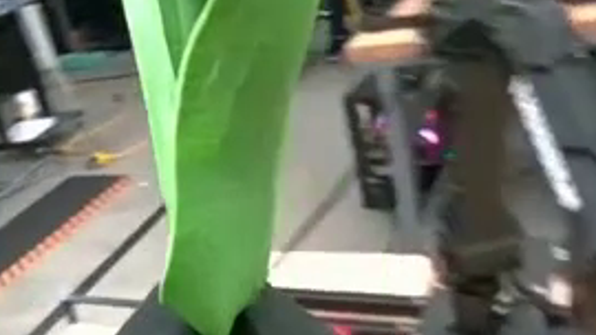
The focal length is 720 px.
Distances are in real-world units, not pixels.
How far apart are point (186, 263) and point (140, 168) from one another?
3.804m

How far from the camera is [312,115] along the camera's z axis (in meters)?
4.039

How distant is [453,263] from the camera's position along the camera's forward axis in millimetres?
764

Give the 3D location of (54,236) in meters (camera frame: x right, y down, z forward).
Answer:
(-1.144, 0.328, 3.220)

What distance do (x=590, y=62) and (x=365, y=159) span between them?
2322mm

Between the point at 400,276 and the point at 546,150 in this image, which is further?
the point at 400,276

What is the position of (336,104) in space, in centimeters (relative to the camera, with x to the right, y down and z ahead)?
(19.4, -34.9, 411.6)

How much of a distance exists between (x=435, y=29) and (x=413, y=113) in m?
1.783

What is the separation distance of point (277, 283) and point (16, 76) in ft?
12.779

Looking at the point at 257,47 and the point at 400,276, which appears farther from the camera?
the point at 400,276

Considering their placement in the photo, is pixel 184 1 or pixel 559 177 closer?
pixel 184 1

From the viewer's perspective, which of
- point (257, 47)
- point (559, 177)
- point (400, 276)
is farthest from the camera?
point (400, 276)

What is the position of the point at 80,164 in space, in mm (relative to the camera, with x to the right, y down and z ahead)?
(-1271, -20, 4043)

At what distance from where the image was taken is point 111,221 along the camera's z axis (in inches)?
128.42

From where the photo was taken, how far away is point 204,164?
0.085m

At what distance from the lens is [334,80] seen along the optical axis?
455.2 cm

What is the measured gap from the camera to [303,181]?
327.2cm

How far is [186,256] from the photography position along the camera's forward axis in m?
0.088

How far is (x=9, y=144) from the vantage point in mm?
4374

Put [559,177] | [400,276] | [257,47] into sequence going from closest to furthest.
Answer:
[257,47], [559,177], [400,276]

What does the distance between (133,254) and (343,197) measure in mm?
903

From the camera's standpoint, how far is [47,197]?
12.039ft

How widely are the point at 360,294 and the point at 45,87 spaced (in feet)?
13.429
